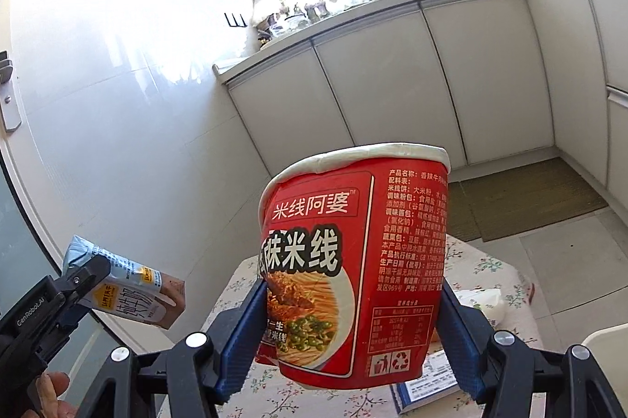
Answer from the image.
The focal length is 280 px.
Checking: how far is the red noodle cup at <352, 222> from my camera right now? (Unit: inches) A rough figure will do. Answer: 4 inches.
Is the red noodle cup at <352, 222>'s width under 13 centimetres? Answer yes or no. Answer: Yes.
